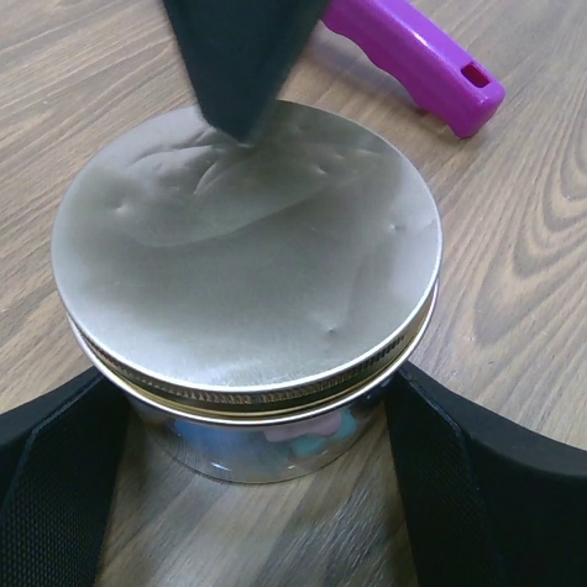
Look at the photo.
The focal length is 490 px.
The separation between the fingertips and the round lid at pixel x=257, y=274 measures 2.4 inches.
